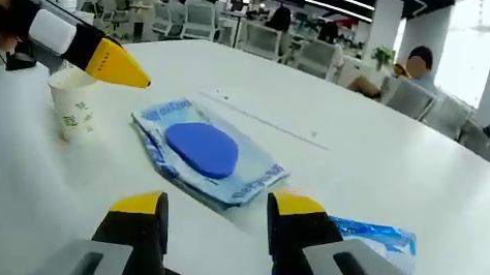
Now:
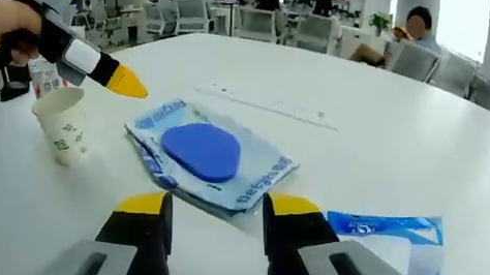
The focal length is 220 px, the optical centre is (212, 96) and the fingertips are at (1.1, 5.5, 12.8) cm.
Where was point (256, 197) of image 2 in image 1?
[250, 195]
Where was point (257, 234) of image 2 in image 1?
[250, 229]
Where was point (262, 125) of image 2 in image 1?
[259, 135]
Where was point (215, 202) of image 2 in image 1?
[212, 194]
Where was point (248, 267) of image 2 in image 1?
[238, 258]
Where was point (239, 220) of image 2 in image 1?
[232, 214]
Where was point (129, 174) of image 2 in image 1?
[132, 161]
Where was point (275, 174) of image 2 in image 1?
[268, 178]
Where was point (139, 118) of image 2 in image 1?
[145, 109]
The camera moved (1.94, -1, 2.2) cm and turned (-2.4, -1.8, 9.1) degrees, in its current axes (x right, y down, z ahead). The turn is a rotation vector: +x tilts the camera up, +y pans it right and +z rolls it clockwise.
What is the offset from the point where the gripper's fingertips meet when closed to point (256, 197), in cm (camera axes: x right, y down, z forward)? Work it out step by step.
Match in image 1: (250, 195)
Lens distortion: large, but it mostly cancels out here
Without the rotation = (250, 195) rotated by (2.4, 1.8, -9.1) degrees = (271, 177)
Shift in y = 177 - 197 = -20 px
Pixels from centre = 177 - 96 = 81 px
Depth = (focal length · move down - pixels from centre · move ahead) / shift = (220 · (-1) - 81 · 2.2) / (-20) = (-220 - 178.2) / (-20) = -398.2 / (-20) = 19.9 cm
Right of the camera ≈ 4.4 cm
Down from the camera ≈ 10.0 cm
From the fingertips = (right, down, depth) - fingertips = (4.4, 10.0, 19.9) - (1.1, 5.5, 12.8) = (3.3, 4.5, 7.1) cm
If I closed now, would that point be between the fingertips? no
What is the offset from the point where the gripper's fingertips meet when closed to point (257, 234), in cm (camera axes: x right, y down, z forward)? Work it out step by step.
Match in image 1: (250, 229)
Lens distortion: too large to triangulate
Depth ≈ 17.2 cm
Right of the camera ≈ 4.2 cm
Down from the camera ≈ 12.8 cm
From the fingertips = (right, down, depth) - fingertips = (4.2, 12.8, 17.2) - (1.1, 5.5, 12.8) = (3.1, 7.3, 4.4) cm
If I closed now, would that point be between the fingertips? no
